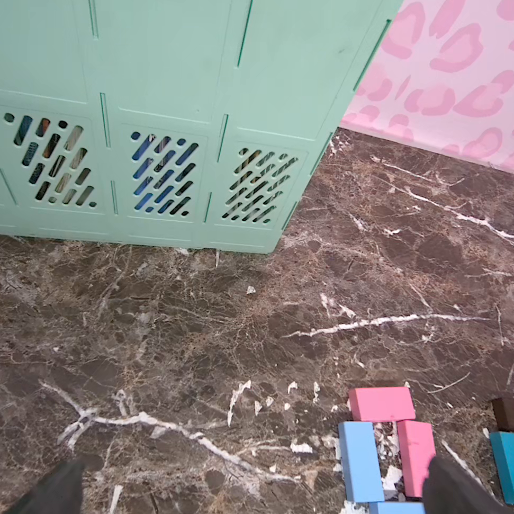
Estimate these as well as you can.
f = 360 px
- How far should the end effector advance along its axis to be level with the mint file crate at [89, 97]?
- About 19.1 centimetres.
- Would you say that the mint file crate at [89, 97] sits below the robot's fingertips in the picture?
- No.
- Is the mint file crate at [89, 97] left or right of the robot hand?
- My answer: left.
